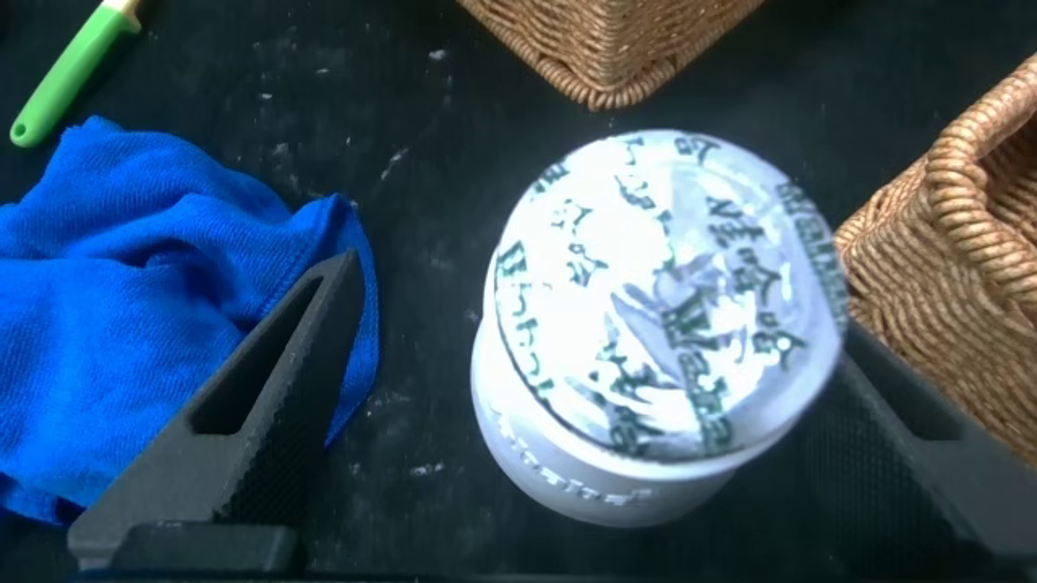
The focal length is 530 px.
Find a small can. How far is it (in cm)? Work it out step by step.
Location: (657, 350)
Endpoints: (522, 200), (769, 447)
Size in the image = √((769 - 522)² + (447 - 200)²) = 349 px
Actual size ≈ 4.8 cm
Depth = focal length × actual size / size in the image = 530 × 4.8 / 349 = 7.3 cm
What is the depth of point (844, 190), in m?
0.195
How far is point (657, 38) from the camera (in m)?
0.195
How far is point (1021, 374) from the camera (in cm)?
13.3
